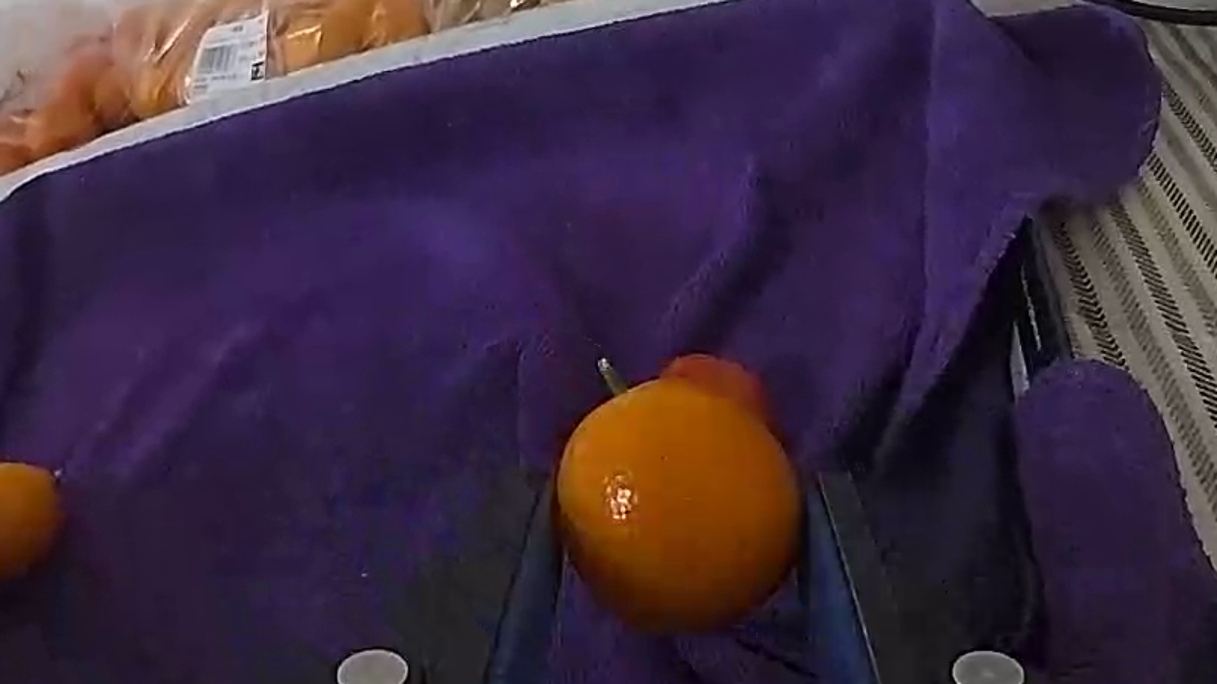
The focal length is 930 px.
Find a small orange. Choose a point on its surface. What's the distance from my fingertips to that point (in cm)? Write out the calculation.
Where the fingertips would meet: pixel (687, 517), depth ≈ 12.9 cm
Small orange: pixel (674, 490), depth ≈ 10.7 cm
Ahead = object depth − fingertip depth = 10.7 − 12.9 = -2.2 cm
Right of the fingertips ≈ -0.2 cm
Down from the fingertips ≈ -1.0 cm
Straight-line distance = √(ahead² + right² + down²) = √((-2.2)² + (-0.2)² + (-1.0)²) = 2.4 cm
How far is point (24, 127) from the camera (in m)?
0.366
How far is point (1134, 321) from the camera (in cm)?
17.3
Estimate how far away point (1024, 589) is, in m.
0.124
